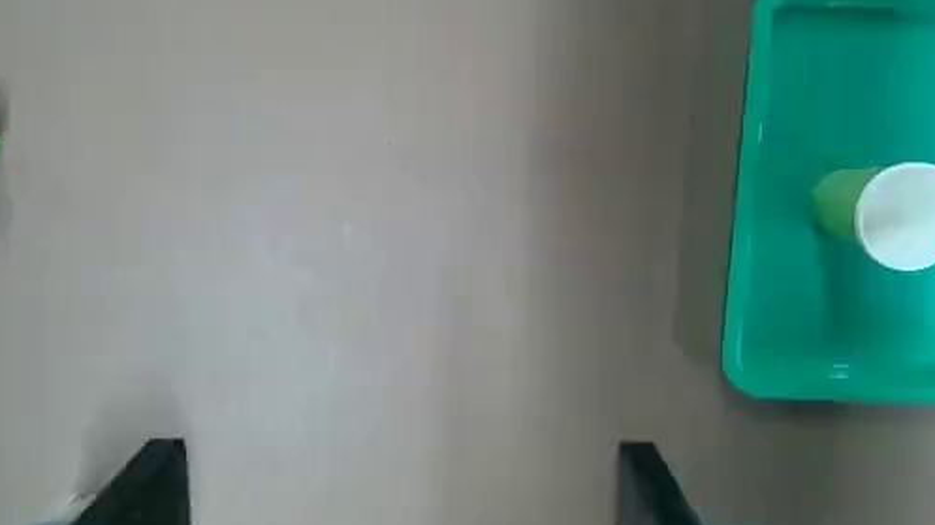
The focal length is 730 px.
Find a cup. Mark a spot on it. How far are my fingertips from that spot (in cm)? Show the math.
Where the fingertips would meet: at (406, 452), depth: about 15.6 cm
Cup: at (903, 211), depth: about 48.8 cm
Ahead = object depth - fingertip depth = 48.8 - 15.6 = 33.2 cm
Right of the fingertips: about 31.7 cm
Down from the fingertips: about -5.3 cm
Straight-line distance = sqrt(ahead^2 + right^2 + down^2) = sqrt(33.2^2 + 31.7^2 + (-5.3)^2) = 46.2 cm
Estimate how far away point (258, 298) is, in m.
0.59
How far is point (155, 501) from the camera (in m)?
0.12
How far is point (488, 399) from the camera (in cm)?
60.3
